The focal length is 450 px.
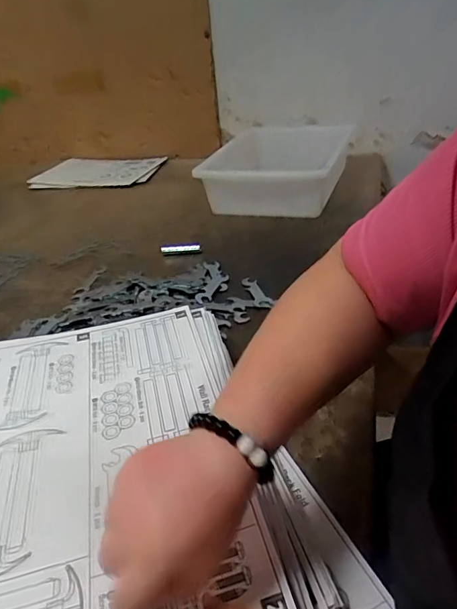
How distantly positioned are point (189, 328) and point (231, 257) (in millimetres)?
326

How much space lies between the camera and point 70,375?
48.5 centimetres

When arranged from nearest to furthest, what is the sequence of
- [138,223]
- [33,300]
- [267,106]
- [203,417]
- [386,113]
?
[203,417] < [33,300] < [138,223] < [386,113] < [267,106]

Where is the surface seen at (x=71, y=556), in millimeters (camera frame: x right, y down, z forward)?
(-112, 180, 318)

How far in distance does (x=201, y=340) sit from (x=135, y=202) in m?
0.744

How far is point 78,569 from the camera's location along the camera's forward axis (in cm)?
30.9

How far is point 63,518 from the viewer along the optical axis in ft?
1.121

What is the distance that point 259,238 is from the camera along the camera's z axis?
0.924 metres

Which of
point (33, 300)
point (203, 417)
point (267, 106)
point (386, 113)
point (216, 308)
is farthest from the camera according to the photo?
point (267, 106)

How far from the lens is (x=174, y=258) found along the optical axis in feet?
2.825

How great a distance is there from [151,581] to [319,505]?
0.216m

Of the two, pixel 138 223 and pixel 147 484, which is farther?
pixel 138 223

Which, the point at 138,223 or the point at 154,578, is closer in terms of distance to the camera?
the point at 154,578

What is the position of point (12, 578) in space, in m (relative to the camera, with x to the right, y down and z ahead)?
(-0.149, 0.189, 0.307)

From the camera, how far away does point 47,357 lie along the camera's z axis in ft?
1.679

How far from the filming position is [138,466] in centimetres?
26.8

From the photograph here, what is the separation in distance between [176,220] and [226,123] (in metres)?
0.524

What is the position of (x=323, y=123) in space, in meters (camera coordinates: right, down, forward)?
(0.273, -0.520, 1.280)

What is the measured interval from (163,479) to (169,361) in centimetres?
24.2

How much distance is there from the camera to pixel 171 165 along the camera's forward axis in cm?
141.2

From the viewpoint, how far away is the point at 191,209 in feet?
3.557

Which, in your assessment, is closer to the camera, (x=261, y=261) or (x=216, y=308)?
(x=216, y=308)

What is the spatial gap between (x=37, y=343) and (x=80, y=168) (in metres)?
1.073
